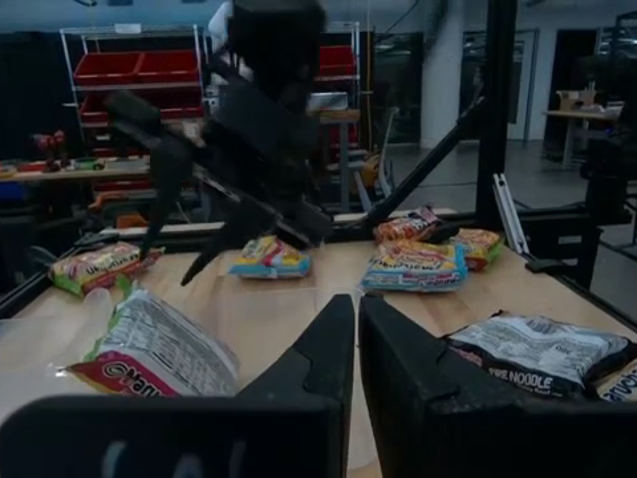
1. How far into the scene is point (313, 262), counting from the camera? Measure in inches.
~28.1 inches
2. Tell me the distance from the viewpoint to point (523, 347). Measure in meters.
~0.370 meters
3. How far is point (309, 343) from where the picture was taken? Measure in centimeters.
~7.6 centimeters
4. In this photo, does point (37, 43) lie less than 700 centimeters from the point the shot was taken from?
yes
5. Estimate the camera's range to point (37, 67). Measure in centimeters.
~370.3 centimeters
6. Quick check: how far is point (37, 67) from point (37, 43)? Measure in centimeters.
~21.0 centimeters
